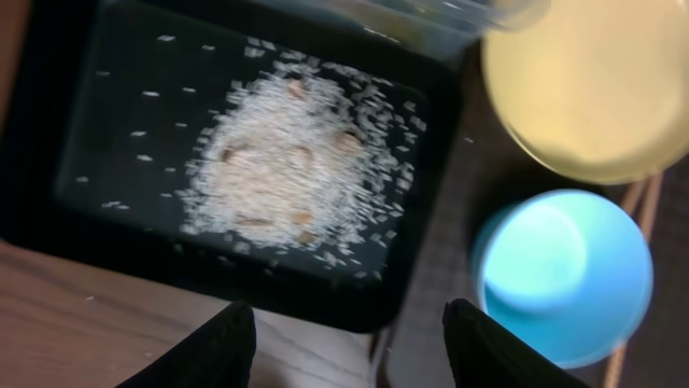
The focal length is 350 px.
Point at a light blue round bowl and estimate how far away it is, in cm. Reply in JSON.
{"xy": [563, 267], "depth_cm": 27.9}
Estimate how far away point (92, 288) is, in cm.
26.0
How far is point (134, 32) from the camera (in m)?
0.24
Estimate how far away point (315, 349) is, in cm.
27.6
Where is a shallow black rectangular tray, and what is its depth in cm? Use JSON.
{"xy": [75, 116], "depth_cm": 24.7}
